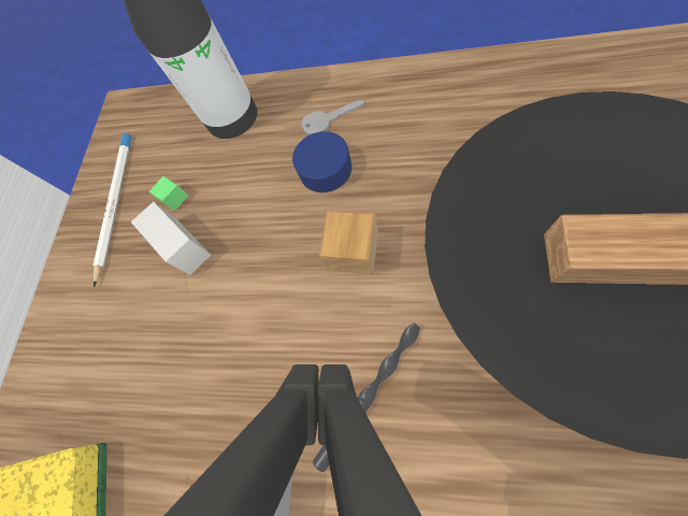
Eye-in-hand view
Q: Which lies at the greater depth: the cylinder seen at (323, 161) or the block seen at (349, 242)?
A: The cylinder
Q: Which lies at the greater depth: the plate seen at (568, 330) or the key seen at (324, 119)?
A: The key
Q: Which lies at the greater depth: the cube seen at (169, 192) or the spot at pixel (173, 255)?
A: The cube seen at (169, 192)
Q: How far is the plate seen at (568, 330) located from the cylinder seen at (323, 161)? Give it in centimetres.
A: 18.9 centimetres
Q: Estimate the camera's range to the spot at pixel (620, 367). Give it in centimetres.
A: 18.7 centimetres
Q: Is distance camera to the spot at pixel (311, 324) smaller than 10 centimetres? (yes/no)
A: No
